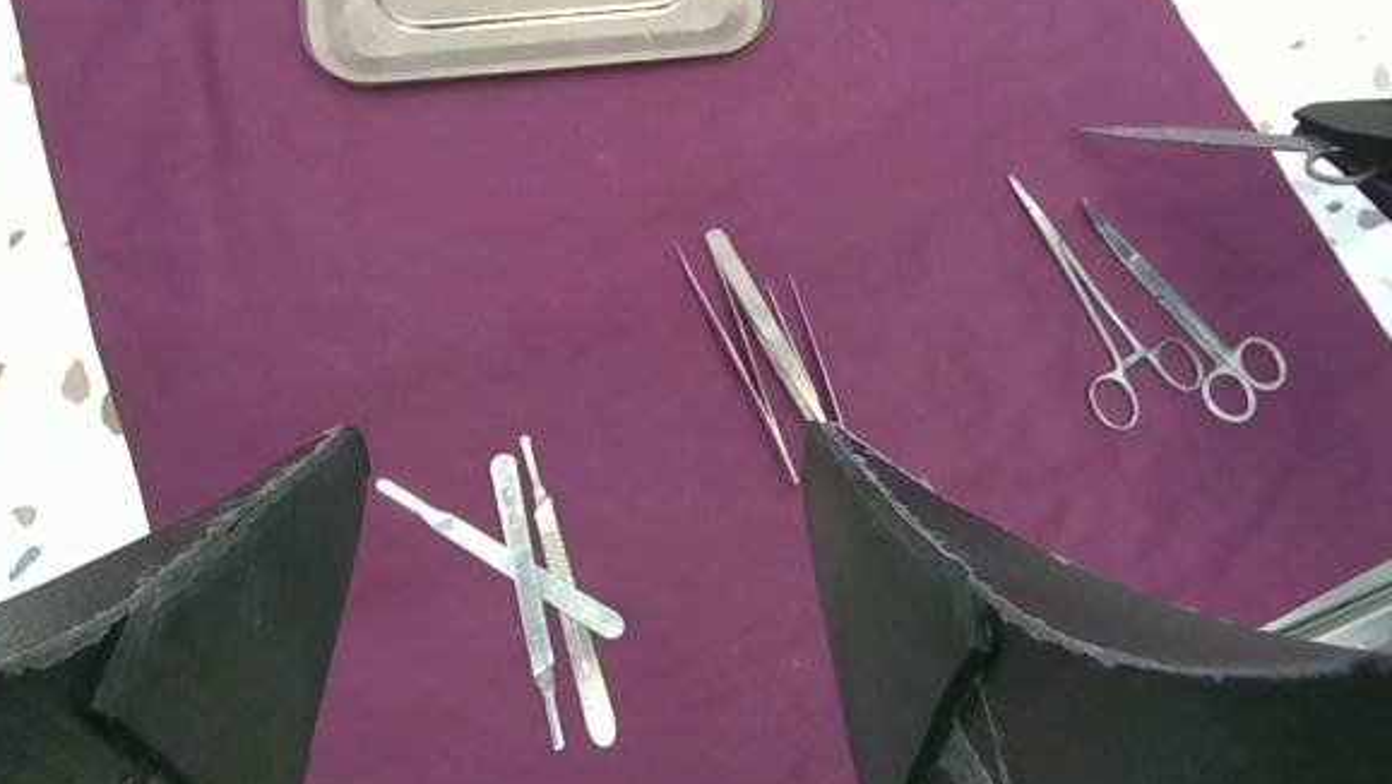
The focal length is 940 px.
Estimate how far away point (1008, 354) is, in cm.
46.8
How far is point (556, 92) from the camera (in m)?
0.485
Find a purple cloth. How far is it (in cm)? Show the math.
Position in the image: (433, 268)
Opposite edges: (121, 406), (1271, 164)
Size in the image = sqrt((1271 - 121)**2 + (406 - 164)**2) = 1175 px
Real size ~ 60.9 cm
Distance from the camera = focal length * real size / size in the image = 940 * 60.9 / 1175 = 48.7 cm
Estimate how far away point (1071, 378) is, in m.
0.468
